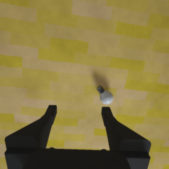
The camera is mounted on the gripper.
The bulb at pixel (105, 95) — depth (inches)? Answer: 9.7 inches
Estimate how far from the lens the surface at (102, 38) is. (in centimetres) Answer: 23.2 centimetres
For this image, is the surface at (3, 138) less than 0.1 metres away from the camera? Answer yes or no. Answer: No
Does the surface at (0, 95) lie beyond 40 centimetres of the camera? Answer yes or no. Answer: No
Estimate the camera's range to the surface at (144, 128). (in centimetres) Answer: 30.9 centimetres
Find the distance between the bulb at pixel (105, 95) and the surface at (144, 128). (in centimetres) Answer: 14.4 centimetres
